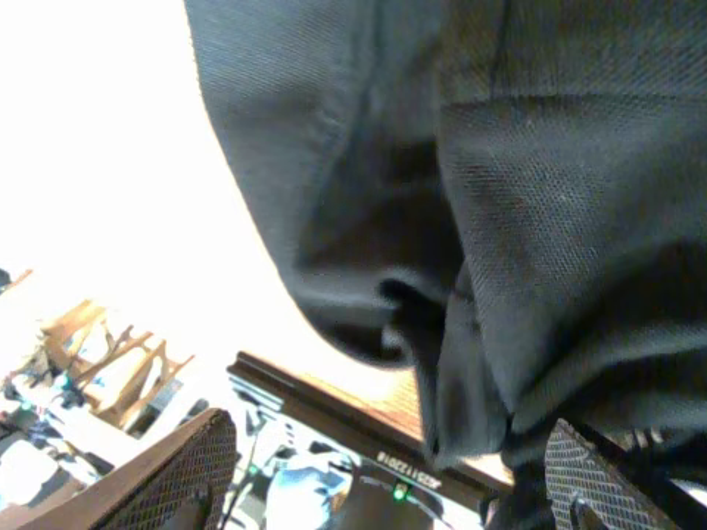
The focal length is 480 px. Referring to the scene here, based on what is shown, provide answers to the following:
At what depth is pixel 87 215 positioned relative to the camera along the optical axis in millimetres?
335

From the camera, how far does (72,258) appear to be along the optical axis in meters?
0.412

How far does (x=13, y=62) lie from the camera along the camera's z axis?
0.810 ft

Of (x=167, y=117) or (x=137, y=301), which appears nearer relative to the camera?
(x=167, y=117)

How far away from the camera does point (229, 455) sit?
3.82 inches

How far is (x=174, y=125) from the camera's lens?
221 mm

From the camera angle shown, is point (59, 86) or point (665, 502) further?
point (59, 86)

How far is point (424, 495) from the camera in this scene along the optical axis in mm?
314

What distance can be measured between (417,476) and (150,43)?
0.934 ft

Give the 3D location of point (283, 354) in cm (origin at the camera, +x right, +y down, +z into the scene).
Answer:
(-4.8, 6.3, 34.3)

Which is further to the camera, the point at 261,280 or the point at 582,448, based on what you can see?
the point at 261,280

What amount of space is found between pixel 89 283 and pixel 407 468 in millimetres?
315

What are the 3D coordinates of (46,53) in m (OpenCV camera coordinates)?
(-0.139, -0.096, 0.228)

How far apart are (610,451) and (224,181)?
200mm

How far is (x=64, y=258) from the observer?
0.423 meters

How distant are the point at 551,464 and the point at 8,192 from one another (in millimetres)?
418

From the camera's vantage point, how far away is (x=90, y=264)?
400 millimetres

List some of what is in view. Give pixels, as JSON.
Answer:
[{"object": "black fabric", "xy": [585, 221]}]
